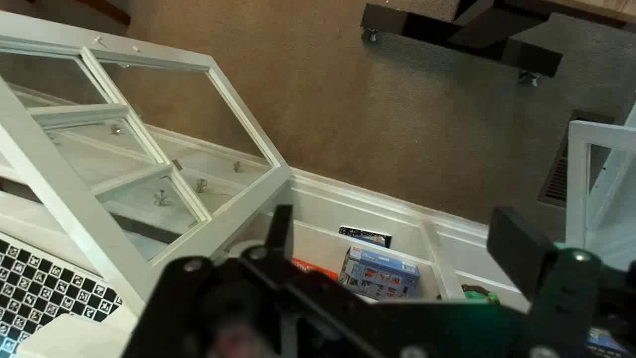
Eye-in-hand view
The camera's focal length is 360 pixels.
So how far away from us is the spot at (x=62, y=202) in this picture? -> About 17.9 in
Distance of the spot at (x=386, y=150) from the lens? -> About 53.6 in
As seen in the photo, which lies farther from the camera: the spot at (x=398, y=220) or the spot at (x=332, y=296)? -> The spot at (x=398, y=220)
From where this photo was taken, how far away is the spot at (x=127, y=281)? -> About 18.5 in
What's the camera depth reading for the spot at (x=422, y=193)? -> About 54.4 in
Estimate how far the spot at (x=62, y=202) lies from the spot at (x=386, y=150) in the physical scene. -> About 42.5 in
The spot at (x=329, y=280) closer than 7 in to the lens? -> Yes
